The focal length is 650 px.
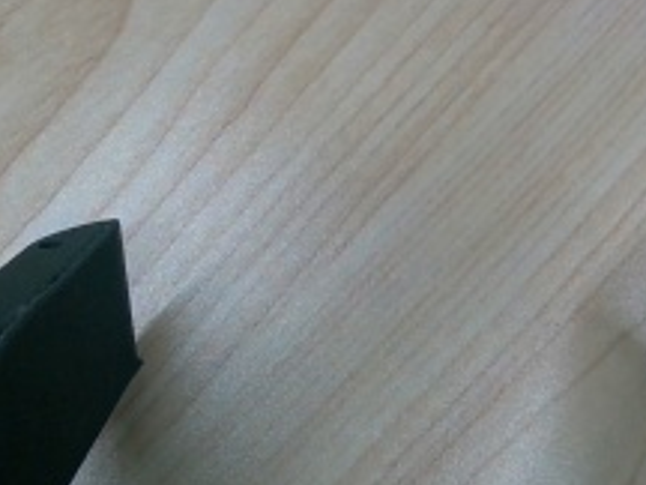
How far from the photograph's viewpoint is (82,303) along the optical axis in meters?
0.077

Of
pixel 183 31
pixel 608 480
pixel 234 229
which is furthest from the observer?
pixel 183 31

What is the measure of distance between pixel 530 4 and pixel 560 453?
9.0 cm

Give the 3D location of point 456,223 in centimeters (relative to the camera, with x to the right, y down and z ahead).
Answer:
(2.3, -0.3, 11.1)

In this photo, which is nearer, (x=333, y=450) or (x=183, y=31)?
(x=333, y=450)

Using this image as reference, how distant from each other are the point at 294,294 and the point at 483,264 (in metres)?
0.032

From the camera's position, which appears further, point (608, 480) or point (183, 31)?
point (183, 31)

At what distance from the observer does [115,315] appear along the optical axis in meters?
0.086

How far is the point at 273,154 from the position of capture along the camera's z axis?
118 mm

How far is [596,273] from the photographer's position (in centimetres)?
10.6

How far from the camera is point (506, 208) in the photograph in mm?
112

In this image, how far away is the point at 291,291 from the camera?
106 millimetres

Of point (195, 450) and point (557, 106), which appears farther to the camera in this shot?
point (557, 106)

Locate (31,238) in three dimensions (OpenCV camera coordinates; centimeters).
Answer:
(-5.0, -0.1, 11.2)

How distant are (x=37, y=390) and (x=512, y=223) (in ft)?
0.256

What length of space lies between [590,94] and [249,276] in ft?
0.241

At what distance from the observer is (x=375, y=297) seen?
10.5 cm

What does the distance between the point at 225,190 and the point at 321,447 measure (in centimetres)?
4.7

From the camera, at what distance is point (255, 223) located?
112mm

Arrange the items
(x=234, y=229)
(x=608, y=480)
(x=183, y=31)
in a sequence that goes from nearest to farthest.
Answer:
(x=608, y=480) < (x=234, y=229) < (x=183, y=31)

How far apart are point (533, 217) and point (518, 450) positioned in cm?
4.0

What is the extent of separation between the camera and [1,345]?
6.2 cm

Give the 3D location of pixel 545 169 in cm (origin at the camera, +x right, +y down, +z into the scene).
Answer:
(4.0, -1.3, 11.6)
